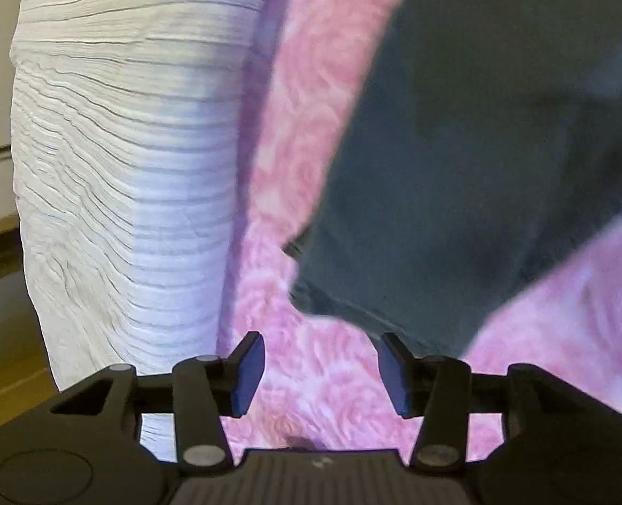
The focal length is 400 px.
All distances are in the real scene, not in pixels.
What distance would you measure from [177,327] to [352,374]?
19.1 centimetres

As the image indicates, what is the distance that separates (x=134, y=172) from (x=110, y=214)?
0.075m

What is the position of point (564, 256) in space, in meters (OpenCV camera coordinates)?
(0.167, 0.002, 0.224)

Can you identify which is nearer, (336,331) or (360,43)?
(360,43)

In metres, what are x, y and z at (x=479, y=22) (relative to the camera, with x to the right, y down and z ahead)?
(0.105, -0.147, 0.204)

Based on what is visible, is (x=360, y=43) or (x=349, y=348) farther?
(x=349, y=348)

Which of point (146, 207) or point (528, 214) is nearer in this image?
point (528, 214)

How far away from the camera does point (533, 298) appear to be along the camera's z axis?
0.813ft

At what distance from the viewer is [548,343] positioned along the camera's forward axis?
25.0 cm

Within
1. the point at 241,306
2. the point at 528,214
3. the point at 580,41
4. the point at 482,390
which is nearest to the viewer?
the point at 482,390

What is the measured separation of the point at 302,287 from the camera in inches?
13.72

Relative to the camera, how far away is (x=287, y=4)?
0.285 m

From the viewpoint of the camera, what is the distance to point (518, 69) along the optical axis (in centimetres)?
20.2

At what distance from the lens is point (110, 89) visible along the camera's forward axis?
1.041 ft

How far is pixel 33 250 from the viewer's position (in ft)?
2.110

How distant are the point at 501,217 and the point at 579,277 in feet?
0.232

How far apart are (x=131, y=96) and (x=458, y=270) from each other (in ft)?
0.985

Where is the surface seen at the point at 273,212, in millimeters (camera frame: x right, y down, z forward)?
(-35, -37, 369)

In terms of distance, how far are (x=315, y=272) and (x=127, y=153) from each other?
0.197 m

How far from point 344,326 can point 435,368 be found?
265 millimetres

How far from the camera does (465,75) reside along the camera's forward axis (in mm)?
223

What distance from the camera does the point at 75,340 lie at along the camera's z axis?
1.984ft

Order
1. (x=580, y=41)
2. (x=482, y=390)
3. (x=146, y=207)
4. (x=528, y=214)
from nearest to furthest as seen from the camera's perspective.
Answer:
(x=482, y=390) < (x=580, y=41) < (x=528, y=214) < (x=146, y=207)
